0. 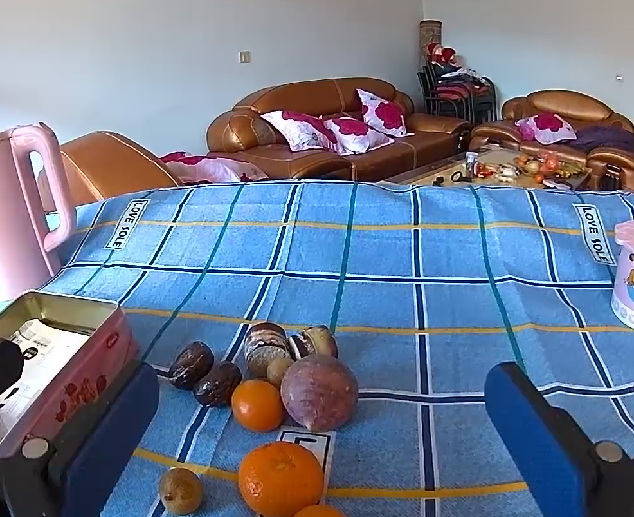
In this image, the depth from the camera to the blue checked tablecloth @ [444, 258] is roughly 41.6 cm.
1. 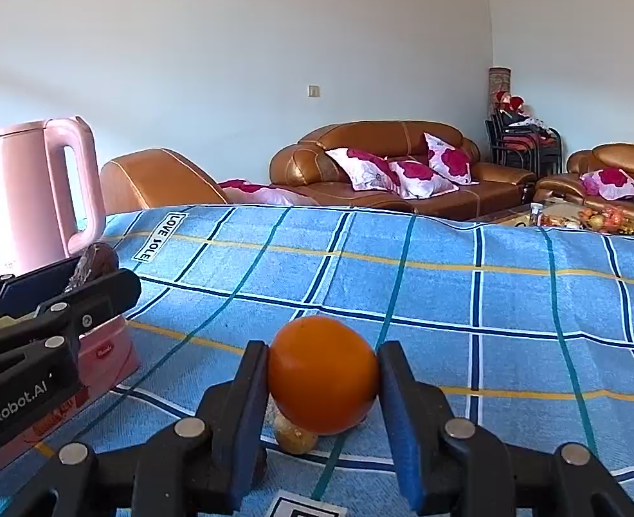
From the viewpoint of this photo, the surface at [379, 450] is 20.7 cm away.
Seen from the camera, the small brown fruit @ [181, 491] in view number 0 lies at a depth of 18.2 cm.
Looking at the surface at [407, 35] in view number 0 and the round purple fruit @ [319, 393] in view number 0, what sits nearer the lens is the round purple fruit @ [319, 393] in view number 0.
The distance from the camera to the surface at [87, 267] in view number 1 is 16.5 cm.
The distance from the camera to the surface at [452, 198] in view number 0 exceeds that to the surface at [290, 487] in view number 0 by 28.3 cm.
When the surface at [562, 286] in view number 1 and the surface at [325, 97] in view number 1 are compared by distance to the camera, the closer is the surface at [562, 286] in view number 1.
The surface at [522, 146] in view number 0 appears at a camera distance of 278.1 cm.
